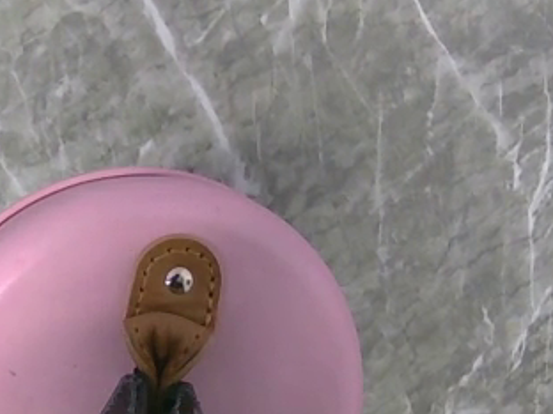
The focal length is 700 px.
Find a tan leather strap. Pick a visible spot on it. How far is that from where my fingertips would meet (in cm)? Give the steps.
Where the fingertips would meet: at (163, 394), depth: about 14.9 cm
Tan leather strap: at (176, 291), depth: about 14.9 cm
Forward = object depth - fingertip depth = 14.9 - 14.9 = 0.0 cm
Right of the fingertips: about 0.3 cm
Down from the fingertips: about -2.2 cm
Total distance = sqrt(forward^2 + right^2 + down^2) = sqrt(0.0^2 + 0.3^2 + (-2.2)^2) = 2.2 cm
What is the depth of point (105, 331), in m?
0.155
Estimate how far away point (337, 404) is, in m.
0.163
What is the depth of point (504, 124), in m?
0.330
